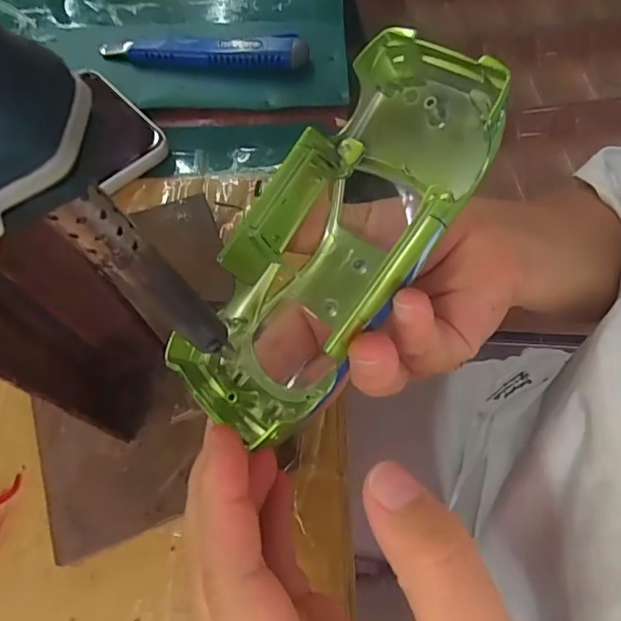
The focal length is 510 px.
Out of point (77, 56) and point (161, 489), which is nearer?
point (161, 489)

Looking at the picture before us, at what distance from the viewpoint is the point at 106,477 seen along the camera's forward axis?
0.714 feet

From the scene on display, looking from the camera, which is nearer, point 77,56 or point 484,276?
point 484,276

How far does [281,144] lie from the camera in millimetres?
297

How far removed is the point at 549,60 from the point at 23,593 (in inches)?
32.71

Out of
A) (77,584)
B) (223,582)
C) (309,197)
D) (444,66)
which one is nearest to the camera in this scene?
(223,582)

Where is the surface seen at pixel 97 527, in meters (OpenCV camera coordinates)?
(-0.083, 0.086, 0.210)

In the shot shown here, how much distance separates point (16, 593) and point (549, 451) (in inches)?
8.98

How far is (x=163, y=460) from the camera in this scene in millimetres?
218

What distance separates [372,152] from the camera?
0.568 feet

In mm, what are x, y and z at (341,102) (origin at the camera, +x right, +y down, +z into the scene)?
(19, -128, 311)

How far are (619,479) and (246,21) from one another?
34.4 centimetres

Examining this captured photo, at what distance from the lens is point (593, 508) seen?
19.4cm

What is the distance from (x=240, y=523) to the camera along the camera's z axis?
0.136m

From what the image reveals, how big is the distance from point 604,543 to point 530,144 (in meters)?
0.606

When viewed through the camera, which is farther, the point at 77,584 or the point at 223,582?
the point at 77,584

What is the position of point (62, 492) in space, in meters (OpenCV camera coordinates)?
(-0.101, 0.074, 0.217)

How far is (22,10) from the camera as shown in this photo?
0.351 metres

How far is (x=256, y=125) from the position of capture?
305 mm

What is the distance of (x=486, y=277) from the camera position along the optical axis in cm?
19.1

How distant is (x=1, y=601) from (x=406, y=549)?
0.575 ft

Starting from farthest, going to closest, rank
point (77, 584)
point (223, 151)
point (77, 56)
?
point (77, 56)
point (223, 151)
point (77, 584)
